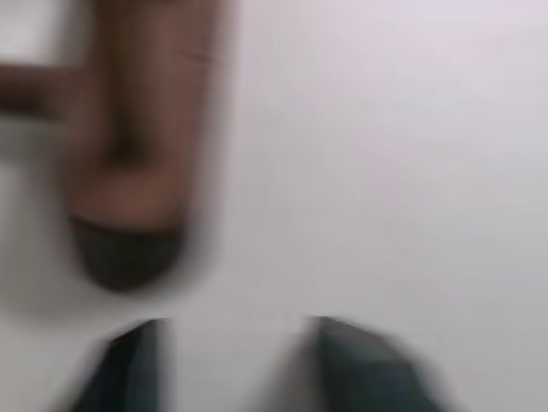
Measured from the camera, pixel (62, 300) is 10.1 cm away.
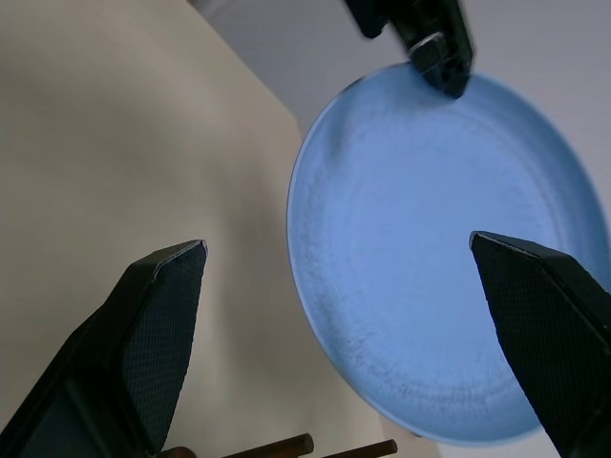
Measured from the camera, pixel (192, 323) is 9.0 cm away.
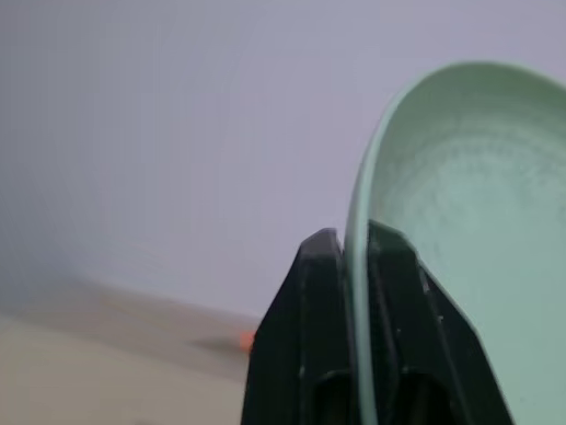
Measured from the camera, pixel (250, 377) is 6.1 cm away.
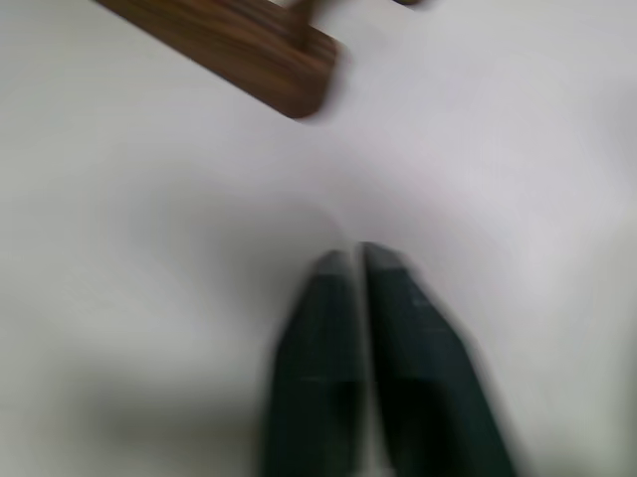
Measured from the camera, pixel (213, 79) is 12.6 cm away.
